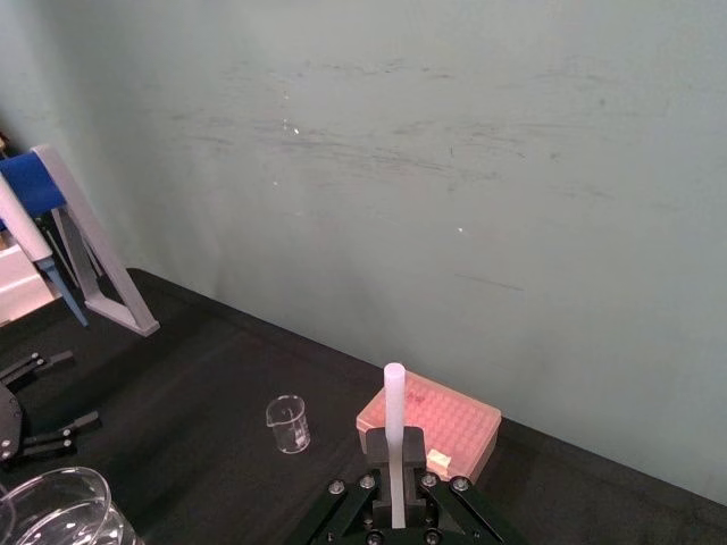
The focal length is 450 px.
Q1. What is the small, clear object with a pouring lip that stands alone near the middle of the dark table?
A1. A small glass beaker.

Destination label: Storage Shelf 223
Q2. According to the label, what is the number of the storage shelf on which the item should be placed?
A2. The item should be placed on storage shelf 223.

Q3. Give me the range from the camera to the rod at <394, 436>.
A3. 158 mm

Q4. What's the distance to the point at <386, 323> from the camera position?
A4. 951 mm

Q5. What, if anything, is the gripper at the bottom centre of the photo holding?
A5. The gripper is holding a slender white rod upright.

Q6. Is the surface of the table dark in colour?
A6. Yes, the surface of the table is dark.

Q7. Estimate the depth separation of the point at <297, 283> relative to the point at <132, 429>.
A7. 544 mm

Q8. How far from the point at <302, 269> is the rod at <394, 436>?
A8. 881 mm

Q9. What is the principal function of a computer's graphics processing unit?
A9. Its principal function is to render images and graphics for display.

